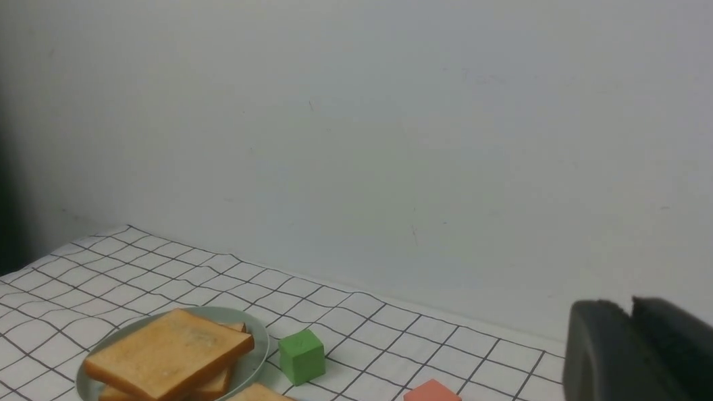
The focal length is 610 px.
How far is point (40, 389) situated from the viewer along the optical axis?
0.630 m

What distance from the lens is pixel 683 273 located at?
0.548 meters

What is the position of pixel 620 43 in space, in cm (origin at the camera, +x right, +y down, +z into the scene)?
(22.2, -13.2, 51.0)

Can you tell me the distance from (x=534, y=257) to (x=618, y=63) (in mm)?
210

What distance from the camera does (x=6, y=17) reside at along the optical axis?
3.216ft

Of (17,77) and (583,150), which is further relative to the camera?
(17,77)

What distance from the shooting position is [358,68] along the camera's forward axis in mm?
659

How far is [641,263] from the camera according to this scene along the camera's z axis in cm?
56.6

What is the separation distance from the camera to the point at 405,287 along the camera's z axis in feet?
2.401

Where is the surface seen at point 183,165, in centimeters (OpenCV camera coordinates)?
(-24.4, -5.0, 87.4)

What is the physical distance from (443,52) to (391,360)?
0.318 m

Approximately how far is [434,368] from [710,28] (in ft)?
1.287

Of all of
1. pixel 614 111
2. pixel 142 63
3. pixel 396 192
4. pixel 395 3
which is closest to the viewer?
pixel 614 111

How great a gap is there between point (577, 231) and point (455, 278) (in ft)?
0.502

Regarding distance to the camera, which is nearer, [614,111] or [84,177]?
[614,111]

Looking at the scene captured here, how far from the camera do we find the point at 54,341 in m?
0.714

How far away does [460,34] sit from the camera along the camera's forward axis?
0.584m

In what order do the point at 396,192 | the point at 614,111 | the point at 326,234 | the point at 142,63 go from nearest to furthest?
the point at 614,111 < the point at 396,192 < the point at 326,234 < the point at 142,63

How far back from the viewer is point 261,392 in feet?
1.778

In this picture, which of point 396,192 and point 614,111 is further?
point 396,192

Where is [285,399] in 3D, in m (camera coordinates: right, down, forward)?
(-0.060, 0.171, 0.528)

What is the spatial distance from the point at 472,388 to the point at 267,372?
206 mm

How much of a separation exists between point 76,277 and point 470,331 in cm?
54.1
